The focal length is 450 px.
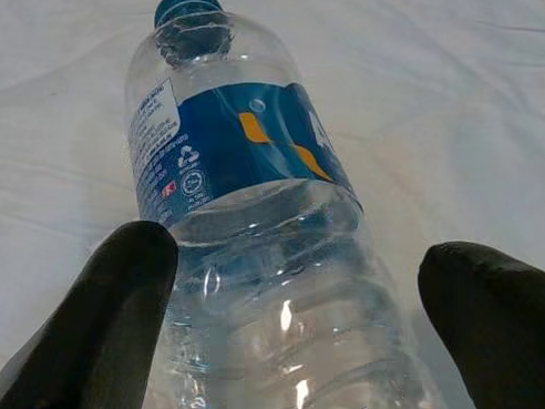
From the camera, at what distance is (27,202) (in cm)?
16.2

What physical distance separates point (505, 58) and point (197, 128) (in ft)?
0.530

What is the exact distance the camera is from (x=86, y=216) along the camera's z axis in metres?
0.159

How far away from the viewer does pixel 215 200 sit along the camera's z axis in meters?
0.115

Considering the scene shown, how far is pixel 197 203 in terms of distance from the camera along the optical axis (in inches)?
4.56

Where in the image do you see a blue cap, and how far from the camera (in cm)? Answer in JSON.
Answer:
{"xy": [186, 8], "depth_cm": 16.4}

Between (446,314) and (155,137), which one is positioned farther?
(155,137)

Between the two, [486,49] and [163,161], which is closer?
[163,161]

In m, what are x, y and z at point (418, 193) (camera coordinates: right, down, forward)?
(0.052, -0.004, 0.164)

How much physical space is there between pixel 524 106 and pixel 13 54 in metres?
0.233

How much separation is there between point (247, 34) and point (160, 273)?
97 millimetres

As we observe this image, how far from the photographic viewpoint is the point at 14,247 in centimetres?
15.0

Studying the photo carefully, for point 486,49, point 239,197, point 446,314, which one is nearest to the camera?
point 446,314

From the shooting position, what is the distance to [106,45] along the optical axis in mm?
221

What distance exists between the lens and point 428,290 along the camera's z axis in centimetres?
10.1

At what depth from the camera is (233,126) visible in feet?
0.401

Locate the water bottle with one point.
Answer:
[263, 276]

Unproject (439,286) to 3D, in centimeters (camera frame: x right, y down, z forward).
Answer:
(3.5, 1.7, 9.5)

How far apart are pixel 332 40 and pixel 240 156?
12.9 cm
